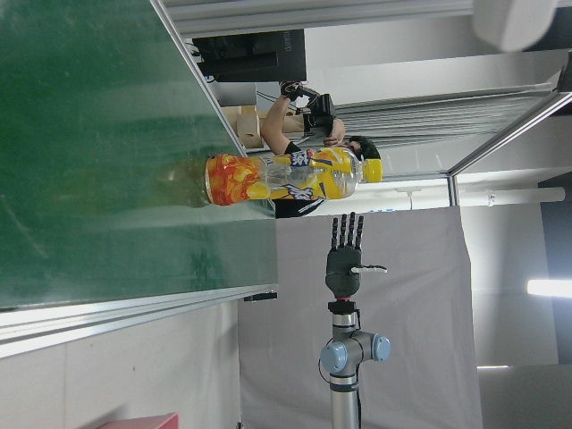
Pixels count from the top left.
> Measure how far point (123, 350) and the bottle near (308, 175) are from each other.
Just about 44.4 cm.
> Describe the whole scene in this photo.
The photo is turned on its side and shows a drink bottle with a yellow cap and a yellow and orange label standing on a shiny green table. Beyond it are a robot arm with a black, human-like hand and a person holding a dark device in front of their face. Pale walls, a grey backdrop and a metal frame surround the table.
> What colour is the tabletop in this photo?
Green
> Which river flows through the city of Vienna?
The Danube flows through Vienna.
